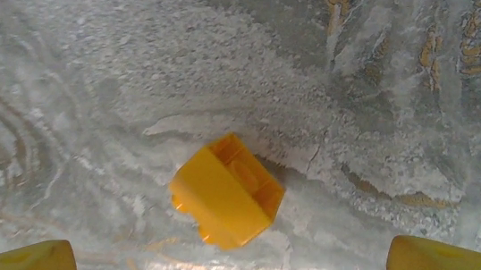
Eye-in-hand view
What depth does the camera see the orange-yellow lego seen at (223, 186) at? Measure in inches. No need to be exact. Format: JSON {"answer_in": 4}
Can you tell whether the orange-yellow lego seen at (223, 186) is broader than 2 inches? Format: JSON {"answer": false}
